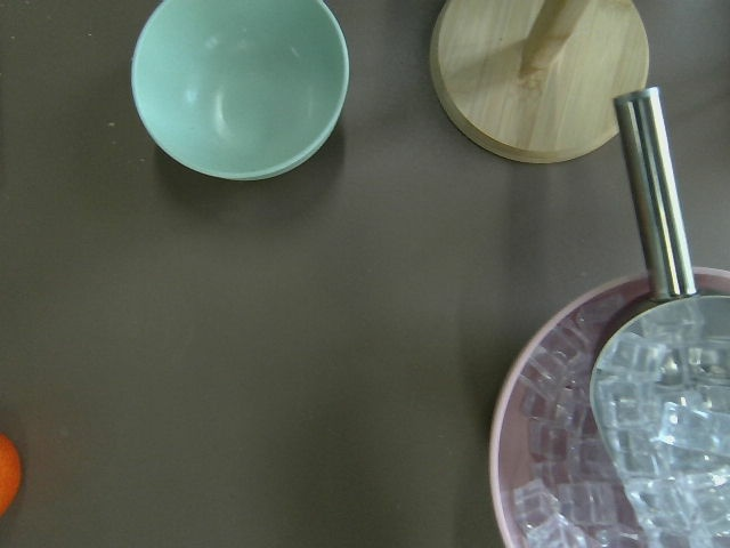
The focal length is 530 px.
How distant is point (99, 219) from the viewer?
1.240 feet

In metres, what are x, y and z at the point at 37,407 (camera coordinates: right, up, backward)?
(-0.229, -0.094, -0.366)

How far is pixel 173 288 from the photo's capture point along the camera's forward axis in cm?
37.0

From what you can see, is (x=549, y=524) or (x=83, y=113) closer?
(x=549, y=524)

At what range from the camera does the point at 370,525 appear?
34.9 centimetres

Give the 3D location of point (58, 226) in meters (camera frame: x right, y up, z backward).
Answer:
(-0.221, 0.033, -0.379)

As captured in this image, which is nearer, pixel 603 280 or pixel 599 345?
pixel 599 345

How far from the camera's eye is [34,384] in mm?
368

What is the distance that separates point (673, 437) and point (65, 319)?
1.261ft

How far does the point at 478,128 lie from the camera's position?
1.178 ft

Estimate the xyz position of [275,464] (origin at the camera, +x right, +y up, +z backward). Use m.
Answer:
(-0.061, -0.129, -0.355)

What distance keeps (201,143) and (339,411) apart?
20.5 centimetres

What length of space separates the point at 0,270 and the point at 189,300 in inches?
5.55

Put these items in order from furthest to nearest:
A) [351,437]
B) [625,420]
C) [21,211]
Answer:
[21,211]
[351,437]
[625,420]

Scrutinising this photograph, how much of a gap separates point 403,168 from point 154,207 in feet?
0.588

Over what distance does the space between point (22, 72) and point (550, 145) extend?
1.272 ft

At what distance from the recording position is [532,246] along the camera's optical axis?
14.28 inches

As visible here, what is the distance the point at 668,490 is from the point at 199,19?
0.389 meters

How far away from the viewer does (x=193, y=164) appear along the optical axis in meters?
0.324

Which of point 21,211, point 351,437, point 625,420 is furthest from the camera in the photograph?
point 21,211

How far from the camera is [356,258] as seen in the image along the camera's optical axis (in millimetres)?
367

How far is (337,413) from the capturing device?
1.171 feet

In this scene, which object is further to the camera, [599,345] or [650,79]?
[650,79]
